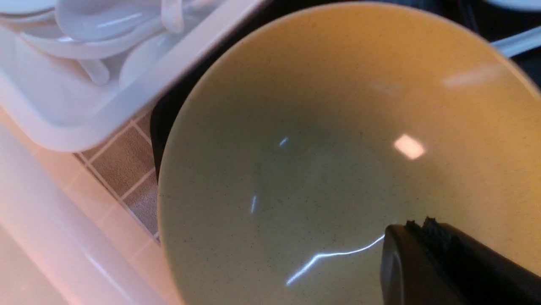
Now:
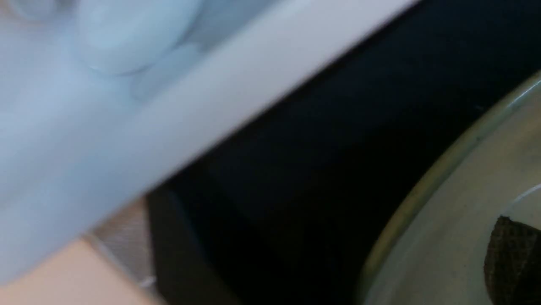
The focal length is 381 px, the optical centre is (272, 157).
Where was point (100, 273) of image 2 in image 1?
[130, 230]
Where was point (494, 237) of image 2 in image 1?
on the gripper
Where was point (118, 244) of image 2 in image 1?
[143, 202]
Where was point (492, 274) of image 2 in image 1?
on the gripper
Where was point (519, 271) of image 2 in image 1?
on the gripper
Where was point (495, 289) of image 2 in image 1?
on the gripper
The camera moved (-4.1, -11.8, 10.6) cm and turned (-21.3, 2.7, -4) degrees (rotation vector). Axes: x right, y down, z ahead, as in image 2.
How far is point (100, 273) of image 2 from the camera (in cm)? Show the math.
In image 1: (130, 230)
Lens distortion: small
Corrected for the turn = (130, 230) rotated by (21.3, -2.7, 4) degrees = (109, 76)
Parallax in y = 76 - 273 = -197 px
Pixels from centre = 76 - 157 = -81 px
Depth = (focal length · move down - pixels from centre · move ahead) / parallax = (381 · (-11.8) - (-81) · 10.6) / (-197) = (-4495.8 - (-858.6)) / (-197) = -3637.2 / (-197) = 18.5 cm
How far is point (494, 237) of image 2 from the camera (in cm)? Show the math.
In image 1: it moves with the camera, so can't triangulate
Depth by eye ≈ 10.9 cm
